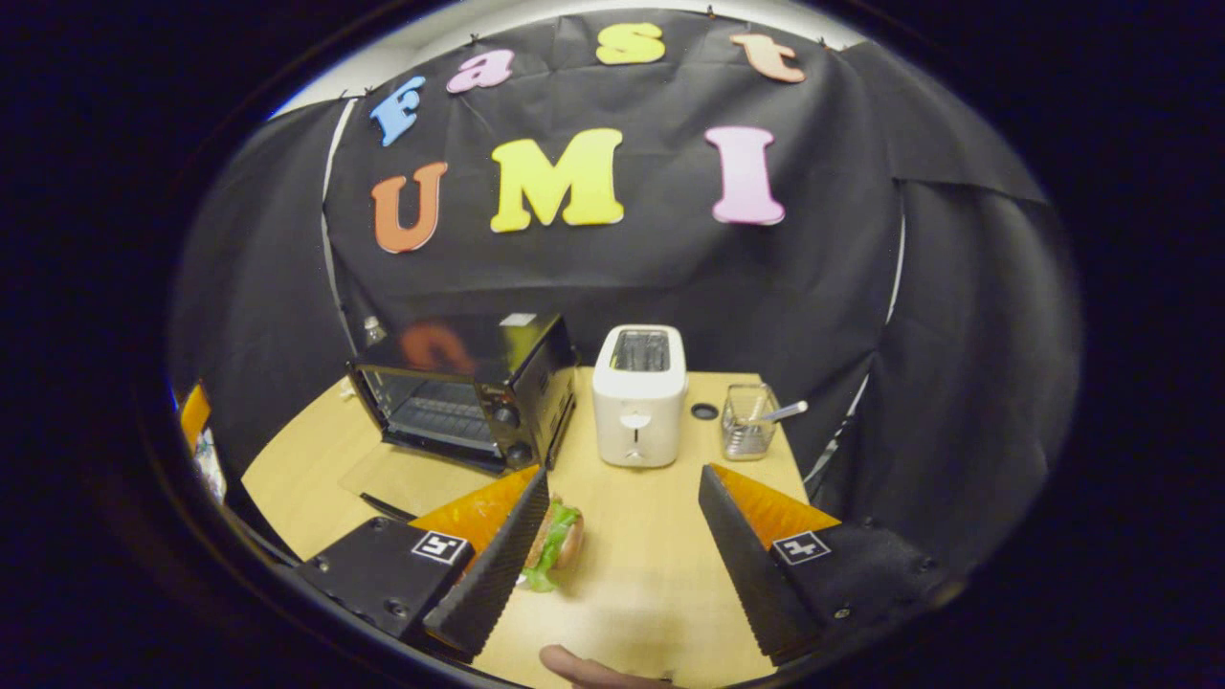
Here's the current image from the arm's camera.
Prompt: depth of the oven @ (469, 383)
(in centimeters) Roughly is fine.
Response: Around 34 centimeters.

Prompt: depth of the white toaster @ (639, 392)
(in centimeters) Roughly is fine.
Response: Around 38 centimeters.

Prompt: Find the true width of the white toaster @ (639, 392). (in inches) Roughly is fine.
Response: Around 5 inches.

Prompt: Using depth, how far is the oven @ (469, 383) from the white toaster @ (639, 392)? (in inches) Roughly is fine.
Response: Around 8 inches.

